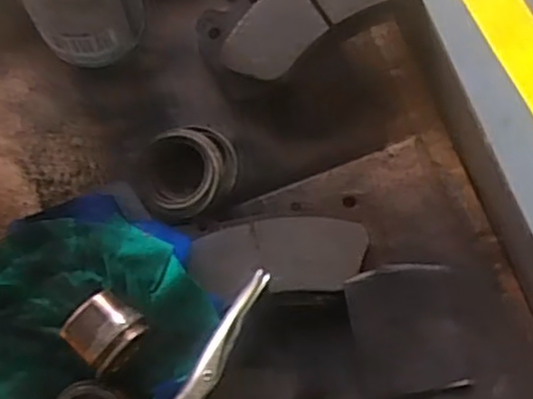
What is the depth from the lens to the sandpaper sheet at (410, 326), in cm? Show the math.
Edge pixels: (398, 264), (430, 395)
Actual size across the line of sight ≈ 7.8 cm
Size in the image = √((430 - 398)² + (395 - 264)²) = 135 px
Focal length ≈ 700 px
Distance from the camera = focal length · actual size / size in the image = 700 · 7.8 / 135 = 40.4 cm
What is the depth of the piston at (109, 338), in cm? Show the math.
Edge pixels: (127, 304), (79, 358)
Actual size across the line of sight ≈ 3.9 cm
Size in the image = √((127 - 79)² + (358 - 304)²) = 72 px
Distance from the camera = focal length · actual size / size in the image = 700 · 3.9 / 72 = 37.9 cm
